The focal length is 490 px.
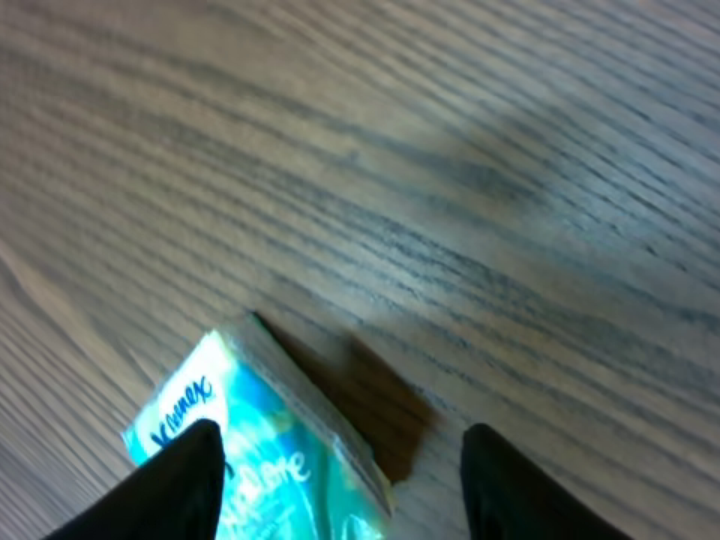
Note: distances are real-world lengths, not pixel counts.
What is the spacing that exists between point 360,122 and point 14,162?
135mm

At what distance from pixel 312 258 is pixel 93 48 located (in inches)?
4.26

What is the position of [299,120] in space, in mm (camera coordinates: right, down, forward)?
(-19, -46, 148)

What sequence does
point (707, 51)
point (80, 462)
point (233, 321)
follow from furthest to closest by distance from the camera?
point (80, 462) → point (233, 321) → point (707, 51)

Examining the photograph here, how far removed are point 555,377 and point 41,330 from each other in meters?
0.182

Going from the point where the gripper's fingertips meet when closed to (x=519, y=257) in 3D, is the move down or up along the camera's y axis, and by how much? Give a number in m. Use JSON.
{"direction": "up", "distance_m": 0.038}

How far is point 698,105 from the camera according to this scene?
0.398 ft

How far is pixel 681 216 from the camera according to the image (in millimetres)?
124

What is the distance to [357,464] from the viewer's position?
13.1 centimetres

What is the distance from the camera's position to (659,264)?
0.126m

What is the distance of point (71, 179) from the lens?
0.565 feet

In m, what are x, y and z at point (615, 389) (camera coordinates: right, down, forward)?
(0.068, 0.032, 0.132)

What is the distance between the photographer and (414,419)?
5.77 inches

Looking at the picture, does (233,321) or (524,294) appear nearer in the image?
(524,294)

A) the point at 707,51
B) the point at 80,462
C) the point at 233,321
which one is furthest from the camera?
the point at 80,462

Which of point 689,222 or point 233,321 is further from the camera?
point 233,321

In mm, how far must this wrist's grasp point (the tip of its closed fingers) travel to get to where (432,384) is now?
55

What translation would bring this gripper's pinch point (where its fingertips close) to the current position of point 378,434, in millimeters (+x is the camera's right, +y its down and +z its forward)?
(8, 16, 55)

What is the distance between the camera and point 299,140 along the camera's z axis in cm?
14.9

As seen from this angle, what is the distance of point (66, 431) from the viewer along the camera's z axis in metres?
0.183

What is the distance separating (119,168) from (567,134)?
0.471 ft

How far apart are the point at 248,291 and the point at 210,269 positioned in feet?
0.051

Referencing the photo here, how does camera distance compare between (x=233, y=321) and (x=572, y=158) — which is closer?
(x=572, y=158)

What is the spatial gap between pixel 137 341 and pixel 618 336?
0.153 metres

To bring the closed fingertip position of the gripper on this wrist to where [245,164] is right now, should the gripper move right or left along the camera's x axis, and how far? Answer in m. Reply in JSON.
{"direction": "left", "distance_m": 0.034}

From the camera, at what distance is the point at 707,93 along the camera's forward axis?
0.395ft

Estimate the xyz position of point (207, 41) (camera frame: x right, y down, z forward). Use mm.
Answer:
(-49, -73, 154)
